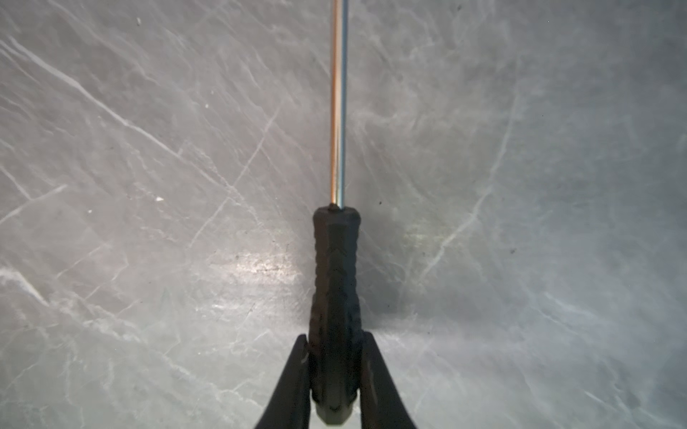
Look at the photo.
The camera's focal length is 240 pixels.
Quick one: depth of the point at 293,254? 115 mm or so.
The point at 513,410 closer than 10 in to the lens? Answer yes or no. Yes.
